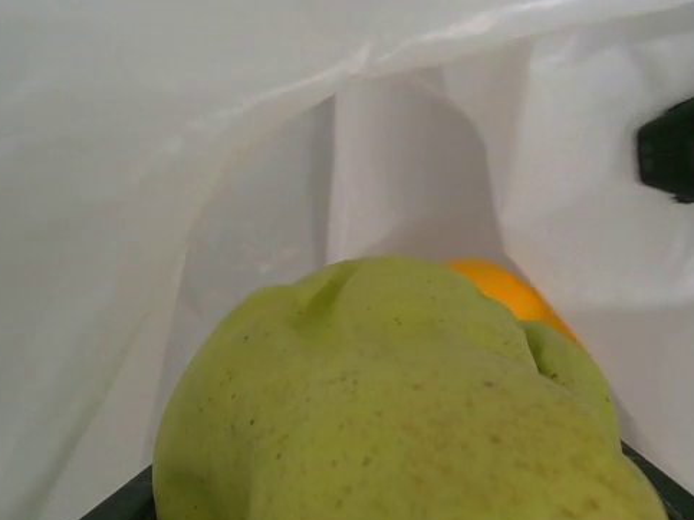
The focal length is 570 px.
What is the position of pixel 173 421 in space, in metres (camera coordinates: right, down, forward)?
(-0.025, 0.024, 0.084)

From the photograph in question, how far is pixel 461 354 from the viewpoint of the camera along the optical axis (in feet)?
0.239

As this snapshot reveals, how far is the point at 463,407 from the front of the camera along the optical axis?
6.5cm

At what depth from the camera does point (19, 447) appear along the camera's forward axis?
197 millimetres

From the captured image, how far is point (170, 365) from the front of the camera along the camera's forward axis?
20.7 centimetres

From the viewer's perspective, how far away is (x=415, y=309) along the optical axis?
84 mm

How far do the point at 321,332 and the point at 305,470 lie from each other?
23 millimetres

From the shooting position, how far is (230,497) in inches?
2.79

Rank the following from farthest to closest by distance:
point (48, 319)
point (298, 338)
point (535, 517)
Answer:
point (48, 319) → point (298, 338) → point (535, 517)

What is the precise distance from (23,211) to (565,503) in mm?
216

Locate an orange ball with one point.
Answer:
[507, 296]

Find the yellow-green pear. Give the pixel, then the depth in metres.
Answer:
(407, 450), 0.061 metres

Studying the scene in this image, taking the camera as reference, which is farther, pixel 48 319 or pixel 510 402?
pixel 48 319

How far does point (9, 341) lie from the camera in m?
0.207

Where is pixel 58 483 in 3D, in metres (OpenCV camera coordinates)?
(-0.097, 0.076, 0.196)

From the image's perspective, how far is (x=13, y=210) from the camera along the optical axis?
0.701 ft

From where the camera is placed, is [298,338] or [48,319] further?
[48,319]

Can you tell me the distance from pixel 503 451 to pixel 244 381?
0.037 m

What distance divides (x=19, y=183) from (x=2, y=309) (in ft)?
0.152
